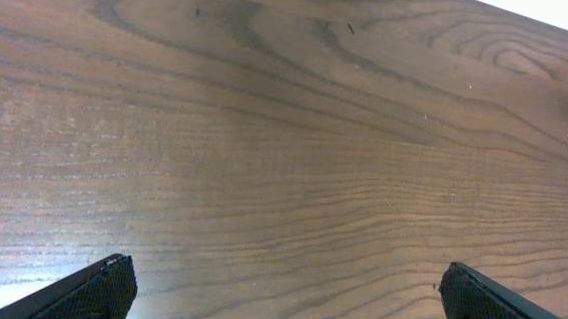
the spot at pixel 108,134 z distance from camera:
23.4 cm
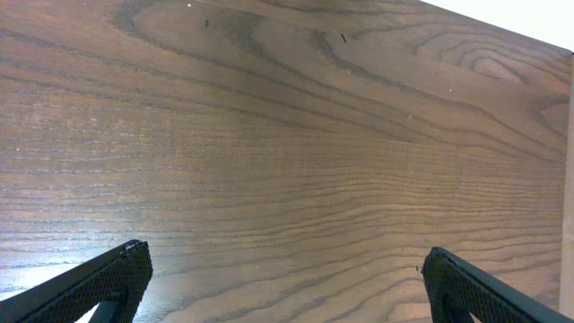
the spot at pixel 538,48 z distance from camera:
39.4 cm
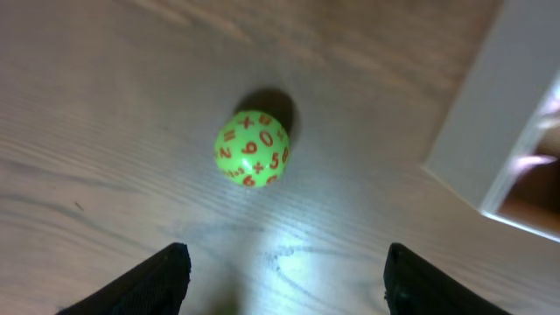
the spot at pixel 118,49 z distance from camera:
27.0 cm
